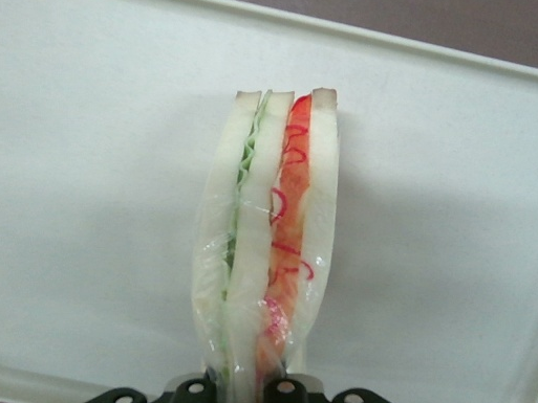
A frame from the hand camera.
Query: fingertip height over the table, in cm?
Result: 8.8 cm
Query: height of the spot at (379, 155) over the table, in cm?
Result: 0.0 cm
